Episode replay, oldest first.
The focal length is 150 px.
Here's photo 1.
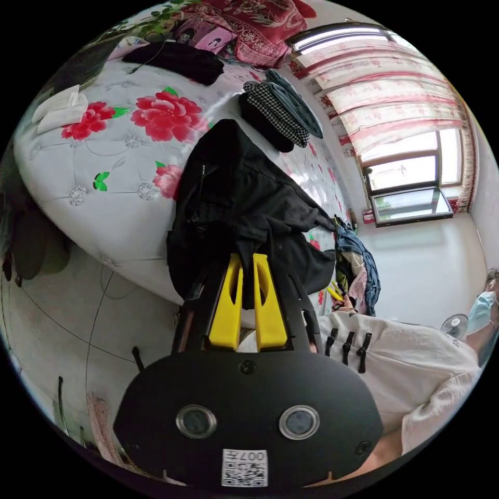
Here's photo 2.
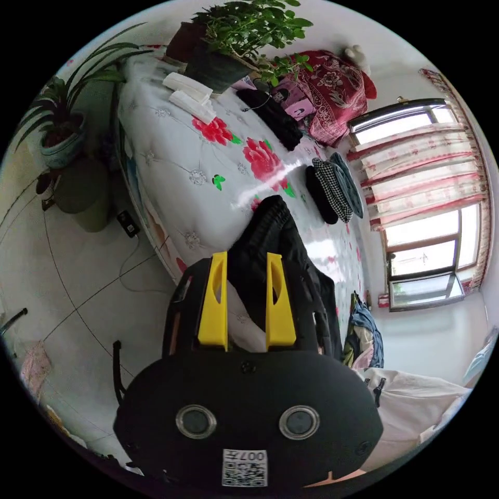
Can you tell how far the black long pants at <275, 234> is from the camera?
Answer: 13.6 inches
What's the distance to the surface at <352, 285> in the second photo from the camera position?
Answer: 50.1 inches
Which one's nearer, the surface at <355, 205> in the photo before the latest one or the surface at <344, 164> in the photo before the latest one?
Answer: the surface at <344, 164> in the photo before the latest one
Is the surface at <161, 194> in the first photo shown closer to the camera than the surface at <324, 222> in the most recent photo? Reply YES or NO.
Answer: YES
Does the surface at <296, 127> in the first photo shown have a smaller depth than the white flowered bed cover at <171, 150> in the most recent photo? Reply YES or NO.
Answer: NO
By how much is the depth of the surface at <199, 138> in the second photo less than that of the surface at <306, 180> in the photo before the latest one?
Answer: 22.4 inches
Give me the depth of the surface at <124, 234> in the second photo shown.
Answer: 32.1 inches
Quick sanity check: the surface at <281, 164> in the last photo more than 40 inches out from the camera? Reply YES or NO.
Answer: NO
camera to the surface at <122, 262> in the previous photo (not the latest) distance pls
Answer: 7.9 inches
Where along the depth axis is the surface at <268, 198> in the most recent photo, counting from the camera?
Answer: 15.8 inches
